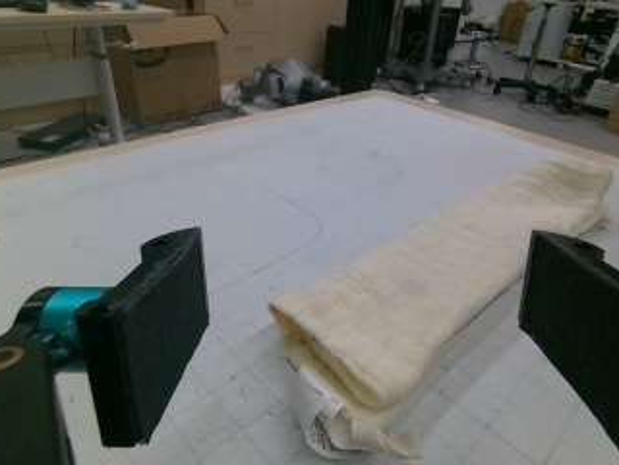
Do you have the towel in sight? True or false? True
